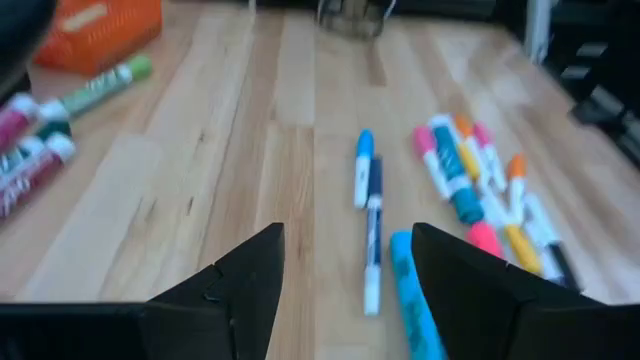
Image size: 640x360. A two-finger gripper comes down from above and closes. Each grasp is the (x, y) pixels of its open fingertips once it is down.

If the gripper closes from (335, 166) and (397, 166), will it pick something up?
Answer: Yes

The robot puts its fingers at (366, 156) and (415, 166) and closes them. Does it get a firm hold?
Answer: No

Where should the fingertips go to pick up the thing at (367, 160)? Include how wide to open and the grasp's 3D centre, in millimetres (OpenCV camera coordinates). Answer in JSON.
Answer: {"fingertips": [[331, 190], [404, 193]], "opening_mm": 60, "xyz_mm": [38, 7, 265]}

